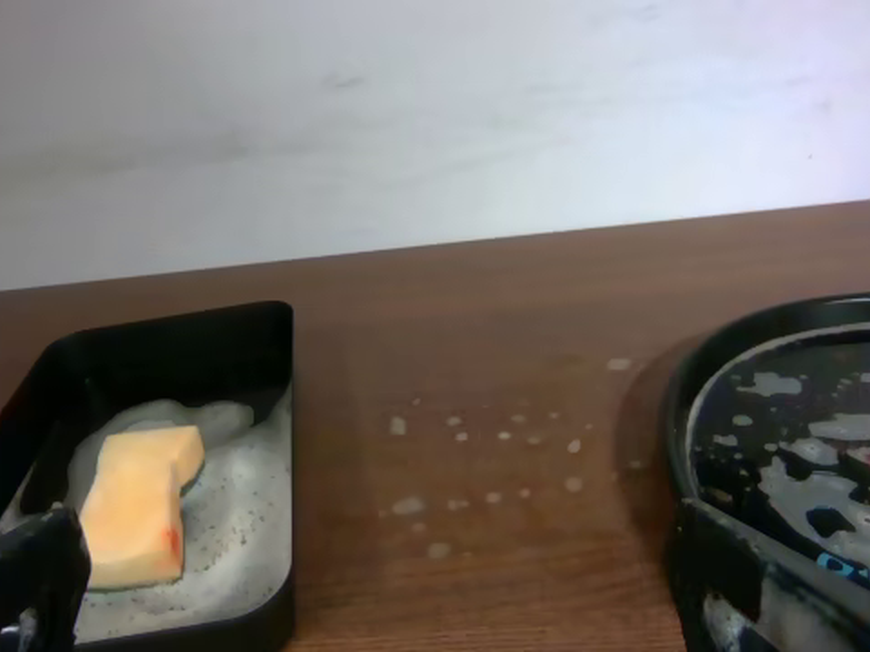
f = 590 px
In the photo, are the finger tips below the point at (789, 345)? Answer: yes
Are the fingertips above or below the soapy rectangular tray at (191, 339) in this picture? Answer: below
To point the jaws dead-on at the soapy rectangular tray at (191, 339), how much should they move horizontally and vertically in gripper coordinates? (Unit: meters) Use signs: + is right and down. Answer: (-0.144, 0.133)
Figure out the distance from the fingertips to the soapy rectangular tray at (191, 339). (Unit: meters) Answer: 0.380
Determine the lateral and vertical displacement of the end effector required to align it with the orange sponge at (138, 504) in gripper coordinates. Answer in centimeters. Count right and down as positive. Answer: (-12.0, 13.6)
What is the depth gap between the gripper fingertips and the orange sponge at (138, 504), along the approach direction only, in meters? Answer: 0.152
